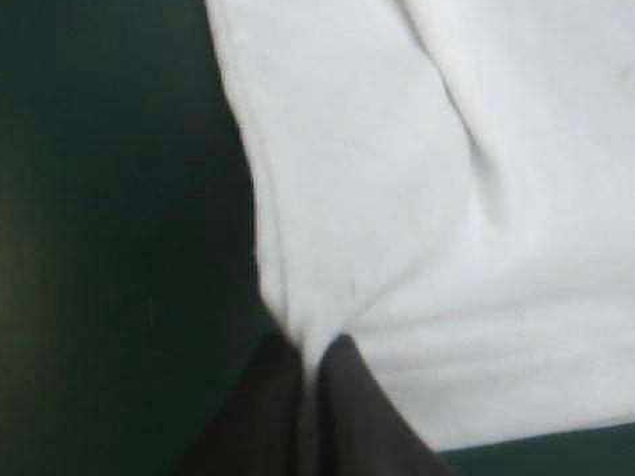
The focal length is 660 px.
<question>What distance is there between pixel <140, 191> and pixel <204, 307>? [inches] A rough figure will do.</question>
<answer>~2 inches</answer>
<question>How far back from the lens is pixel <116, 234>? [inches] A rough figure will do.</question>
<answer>~9 inches</answer>
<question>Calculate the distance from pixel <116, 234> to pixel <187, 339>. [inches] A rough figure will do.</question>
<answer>~2 inches</answer>
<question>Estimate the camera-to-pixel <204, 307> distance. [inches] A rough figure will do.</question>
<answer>~10 inches</answer>
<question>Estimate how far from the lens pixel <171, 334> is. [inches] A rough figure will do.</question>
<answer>~10 inches</answer>
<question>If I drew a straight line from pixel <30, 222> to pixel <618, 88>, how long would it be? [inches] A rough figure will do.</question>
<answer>~8 inches</answer>
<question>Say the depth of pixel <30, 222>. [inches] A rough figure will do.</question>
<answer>~9 inches</answer>
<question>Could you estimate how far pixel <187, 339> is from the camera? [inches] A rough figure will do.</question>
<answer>~10 inches</answer>
